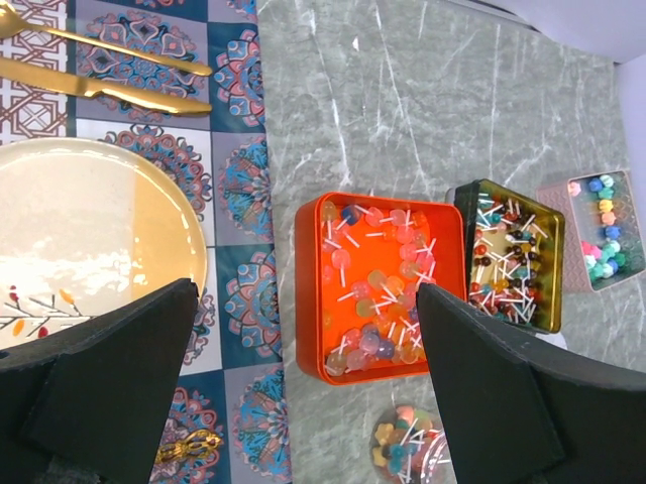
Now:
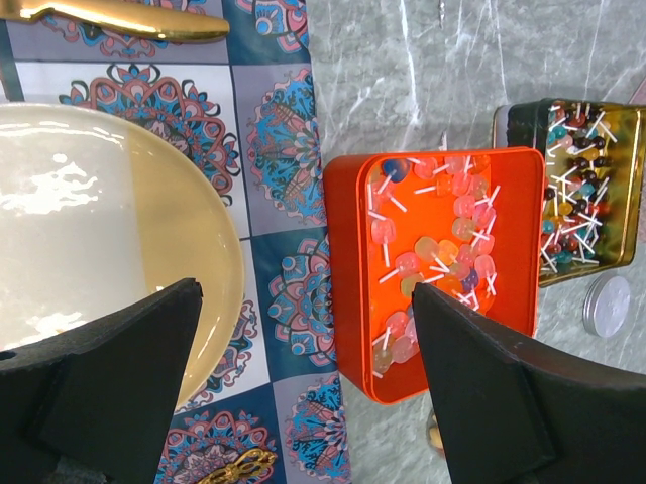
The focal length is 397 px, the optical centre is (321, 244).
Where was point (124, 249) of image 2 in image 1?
[121, 239]
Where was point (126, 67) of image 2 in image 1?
[142, 126]
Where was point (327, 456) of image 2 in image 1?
[269, 450]
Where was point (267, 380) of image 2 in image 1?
[220, 367]
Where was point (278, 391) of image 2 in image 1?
[228, 379]
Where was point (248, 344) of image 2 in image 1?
[206, 331]
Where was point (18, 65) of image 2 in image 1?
[77, 120]
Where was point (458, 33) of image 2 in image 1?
[378, 125]
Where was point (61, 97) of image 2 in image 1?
[98, 140]
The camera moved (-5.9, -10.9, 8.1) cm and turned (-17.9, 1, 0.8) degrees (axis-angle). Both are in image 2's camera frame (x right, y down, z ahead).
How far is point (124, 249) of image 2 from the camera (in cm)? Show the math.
Same point in image 1: (121, 239)
Lens distortion: small
Without the rotation = (121, 239) rotated by (17.9, -1, -0.8) degrees = (100, 113)
Disparity in y = 113 - 249 = -136 px
Pixels from centre = 113 - 244 = -131 px
Depth = (focal length * move down - pixels from centre * move ahead) / disparity = (397 * (-10.9) - (-131) * 8.1) / (-136) = (-4327.3 - (-1061.1)) / (-136) = -3266.2 / (-136) = 24.0 cm
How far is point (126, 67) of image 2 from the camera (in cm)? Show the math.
Same point in image 1: (142, 126)
Lens distortion: small
Without the rotation = (142, 126) rotated by (17.9, -1, -0.8) degrees = (101, -27)
Disparity in y = -27 - 67 = -94 px
Pixels from centre = -27 - 244 = -271 px
Depth = (focal length * move down - pixels from centre * move ahead) / disparity = (397 * (-10.9) - (-271) * 8.1) / (-94) = (-4327.3 - (-2195.1)) / (-94) = -2132.2 / (-94) = 22.7 cm
